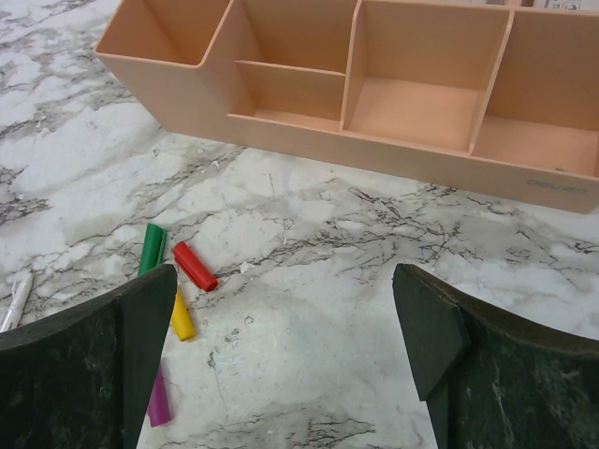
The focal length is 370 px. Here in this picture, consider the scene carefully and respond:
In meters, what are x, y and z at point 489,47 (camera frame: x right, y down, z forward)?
(0.108, -0.102, 0.208)

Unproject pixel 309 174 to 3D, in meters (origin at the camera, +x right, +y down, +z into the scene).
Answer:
(0.006, -0.039, 0.276)

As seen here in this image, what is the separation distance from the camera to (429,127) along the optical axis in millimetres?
241

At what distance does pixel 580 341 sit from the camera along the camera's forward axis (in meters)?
0.070

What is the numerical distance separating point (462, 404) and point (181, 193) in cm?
25.4

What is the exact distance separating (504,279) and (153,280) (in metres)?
0.203

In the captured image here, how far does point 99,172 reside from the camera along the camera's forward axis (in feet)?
1.034

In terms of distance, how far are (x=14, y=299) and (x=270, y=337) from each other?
0.208 metres

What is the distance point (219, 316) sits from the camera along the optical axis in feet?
0.829

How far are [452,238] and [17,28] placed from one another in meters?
0.503

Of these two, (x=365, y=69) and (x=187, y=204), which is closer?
(x=365, y=69)

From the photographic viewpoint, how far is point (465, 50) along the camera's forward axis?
21.6cm

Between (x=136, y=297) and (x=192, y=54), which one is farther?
(x=192, y=54)

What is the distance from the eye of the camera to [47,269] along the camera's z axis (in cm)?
29.2

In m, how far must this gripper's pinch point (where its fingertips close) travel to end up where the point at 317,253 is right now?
0.107

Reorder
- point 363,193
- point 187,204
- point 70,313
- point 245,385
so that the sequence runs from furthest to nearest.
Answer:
1. point 187,204
2. point 363,193
3. point 245,385
4. point 70,313

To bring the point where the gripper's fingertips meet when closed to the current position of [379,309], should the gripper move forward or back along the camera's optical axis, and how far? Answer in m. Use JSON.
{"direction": "forward", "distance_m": 0.085}

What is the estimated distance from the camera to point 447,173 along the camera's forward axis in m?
0.236

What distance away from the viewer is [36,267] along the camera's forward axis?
0.295 metres

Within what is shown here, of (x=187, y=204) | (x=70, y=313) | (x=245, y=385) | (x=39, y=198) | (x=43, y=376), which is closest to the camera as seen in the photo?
(x=43, y=376)

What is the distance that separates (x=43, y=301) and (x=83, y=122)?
165 mm

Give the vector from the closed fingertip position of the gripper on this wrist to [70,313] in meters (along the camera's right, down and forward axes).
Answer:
(-0.053, 0.004, -0.055)

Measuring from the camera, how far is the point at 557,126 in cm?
24.9

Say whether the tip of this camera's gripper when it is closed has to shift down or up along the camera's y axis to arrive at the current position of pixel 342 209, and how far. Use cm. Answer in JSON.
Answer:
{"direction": "up", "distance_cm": 3.0}

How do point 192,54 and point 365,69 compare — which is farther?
point 192,54

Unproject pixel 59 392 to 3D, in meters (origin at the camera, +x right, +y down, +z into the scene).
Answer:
(-0.050, 0.035, 0.076)

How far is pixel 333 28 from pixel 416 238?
14.5 cm
